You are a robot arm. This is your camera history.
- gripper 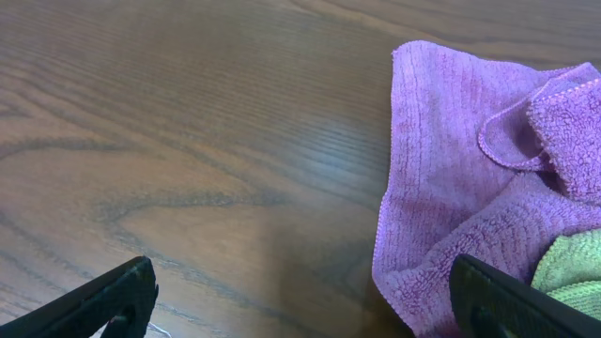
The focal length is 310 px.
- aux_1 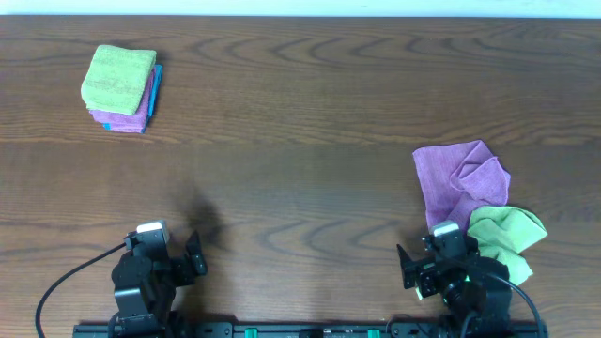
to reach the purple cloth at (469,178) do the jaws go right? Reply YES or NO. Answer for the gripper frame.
YES
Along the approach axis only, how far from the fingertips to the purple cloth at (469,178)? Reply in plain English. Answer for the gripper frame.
About 4.4 inches.
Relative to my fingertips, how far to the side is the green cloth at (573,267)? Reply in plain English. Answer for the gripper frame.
Approximately 5.6 inches to the right.
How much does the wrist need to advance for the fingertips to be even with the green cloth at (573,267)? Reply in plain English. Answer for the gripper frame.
Approximately 1.9 inches.
